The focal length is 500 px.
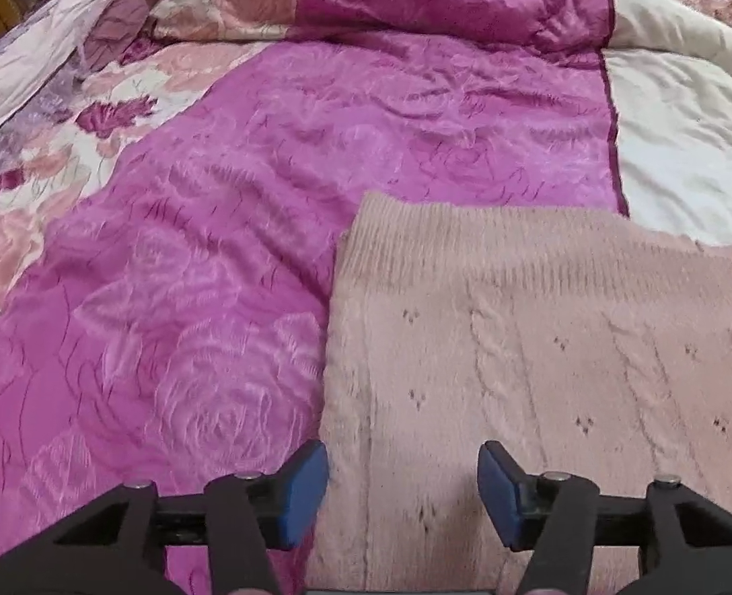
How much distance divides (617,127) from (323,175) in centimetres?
29.8

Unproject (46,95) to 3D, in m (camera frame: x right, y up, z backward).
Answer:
(-0.386, 0.249, -0.481)

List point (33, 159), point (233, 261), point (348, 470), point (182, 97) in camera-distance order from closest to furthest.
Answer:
point (348, 470) → point (233, 261) → point (33, 159) → point (182, 97)

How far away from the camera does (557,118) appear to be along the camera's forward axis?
44.2 centimetres

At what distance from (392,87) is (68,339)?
381mm

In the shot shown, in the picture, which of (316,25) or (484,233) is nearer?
(484,233)

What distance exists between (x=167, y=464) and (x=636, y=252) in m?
0.290

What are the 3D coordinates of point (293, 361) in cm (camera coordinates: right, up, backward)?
(-3.6, -3.1, -24.4)

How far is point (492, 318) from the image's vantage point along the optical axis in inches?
9.36

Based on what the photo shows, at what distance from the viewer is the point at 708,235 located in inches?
12.74

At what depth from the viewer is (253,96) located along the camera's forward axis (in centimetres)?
48.2

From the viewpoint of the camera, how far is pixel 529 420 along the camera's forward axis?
0.198 metres

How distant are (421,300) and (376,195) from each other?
8.9 cm

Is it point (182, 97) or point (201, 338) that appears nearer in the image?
point (201, 338)

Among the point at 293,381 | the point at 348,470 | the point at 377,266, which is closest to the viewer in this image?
the point at 348,470

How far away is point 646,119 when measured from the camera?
449 millimetres

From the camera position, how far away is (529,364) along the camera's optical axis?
0.718 feet

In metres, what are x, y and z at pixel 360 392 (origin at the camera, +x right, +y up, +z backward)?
(-0.002, -0.038, -0.200)

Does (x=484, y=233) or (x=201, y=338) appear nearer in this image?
(x=201, y=338)

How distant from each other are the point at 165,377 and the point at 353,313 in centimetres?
10.1

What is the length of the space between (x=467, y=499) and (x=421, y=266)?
0.136 meters

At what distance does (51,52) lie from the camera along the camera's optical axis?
491mm

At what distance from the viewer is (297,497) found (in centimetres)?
10.8
